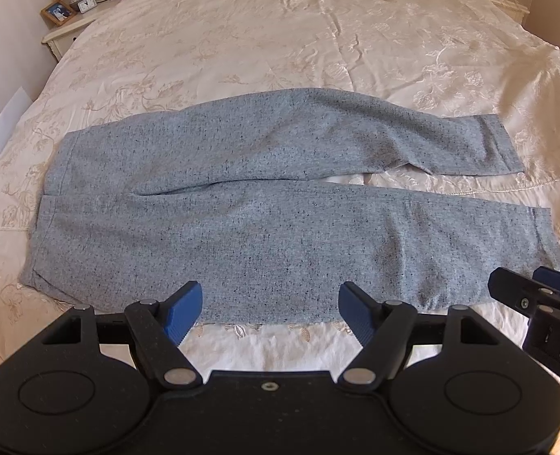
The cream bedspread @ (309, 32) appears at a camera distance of 58 cm.
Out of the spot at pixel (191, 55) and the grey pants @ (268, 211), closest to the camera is the grey pants @ (268, 211).
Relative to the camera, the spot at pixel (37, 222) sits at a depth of 37 cm.
